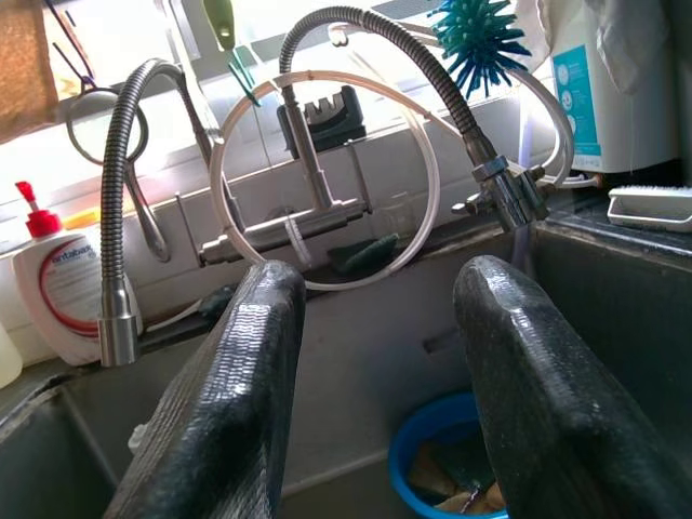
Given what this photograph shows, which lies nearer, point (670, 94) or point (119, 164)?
point (119, 164)

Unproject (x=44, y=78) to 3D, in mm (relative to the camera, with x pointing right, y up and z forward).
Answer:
(-303, 175, 419)

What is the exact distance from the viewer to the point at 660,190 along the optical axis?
0.328 metres

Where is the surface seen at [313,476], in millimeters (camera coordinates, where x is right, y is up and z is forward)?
(-43, -254, 485)

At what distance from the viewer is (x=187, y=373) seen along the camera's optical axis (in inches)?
2.43

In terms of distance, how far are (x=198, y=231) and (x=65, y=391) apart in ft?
0.688

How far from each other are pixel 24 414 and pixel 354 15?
1.477 feet

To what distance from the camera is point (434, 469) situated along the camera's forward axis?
0.425 meters

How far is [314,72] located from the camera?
0.404 meters

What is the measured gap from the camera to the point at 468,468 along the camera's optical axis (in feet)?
1.360

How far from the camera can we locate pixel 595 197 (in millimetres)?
411

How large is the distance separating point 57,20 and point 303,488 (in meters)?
0.556

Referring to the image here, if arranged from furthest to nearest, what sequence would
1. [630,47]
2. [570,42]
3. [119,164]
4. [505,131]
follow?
1. [505,131]
2. [570,42]
3. [630,47]
4. [119,164]

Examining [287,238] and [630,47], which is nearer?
[630,47]

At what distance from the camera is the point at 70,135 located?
44.2 centimetres

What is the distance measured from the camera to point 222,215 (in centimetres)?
42.6

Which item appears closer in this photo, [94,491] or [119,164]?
[119,164]

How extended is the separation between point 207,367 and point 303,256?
0.360 m

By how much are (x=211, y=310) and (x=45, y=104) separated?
266 millimetres

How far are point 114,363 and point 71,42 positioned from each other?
343 millimetres

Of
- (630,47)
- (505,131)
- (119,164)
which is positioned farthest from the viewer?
(505,131)

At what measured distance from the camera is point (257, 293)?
0.254 ft

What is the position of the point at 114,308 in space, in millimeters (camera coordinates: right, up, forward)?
(-159, -36, 284)
